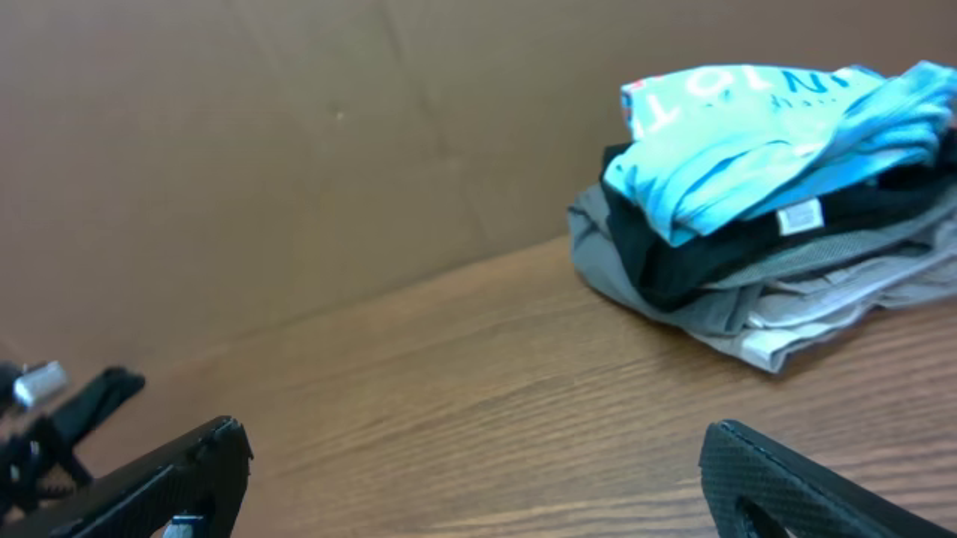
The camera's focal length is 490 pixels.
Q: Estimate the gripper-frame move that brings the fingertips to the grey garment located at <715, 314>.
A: right by 17.0 centimeters / down by 10.2 centimeters / forward by 22.8 centimeters
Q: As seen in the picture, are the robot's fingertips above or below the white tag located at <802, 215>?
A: below
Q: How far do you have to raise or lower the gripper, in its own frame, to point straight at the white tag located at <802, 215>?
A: down by 2.9 centimeters
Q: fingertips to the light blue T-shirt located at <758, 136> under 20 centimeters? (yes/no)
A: no
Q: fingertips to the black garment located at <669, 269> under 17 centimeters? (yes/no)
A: no
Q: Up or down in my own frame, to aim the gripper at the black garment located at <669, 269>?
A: down
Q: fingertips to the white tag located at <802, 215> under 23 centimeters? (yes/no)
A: no
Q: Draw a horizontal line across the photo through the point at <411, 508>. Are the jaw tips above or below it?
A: above
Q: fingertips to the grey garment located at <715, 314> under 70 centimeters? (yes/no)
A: yes
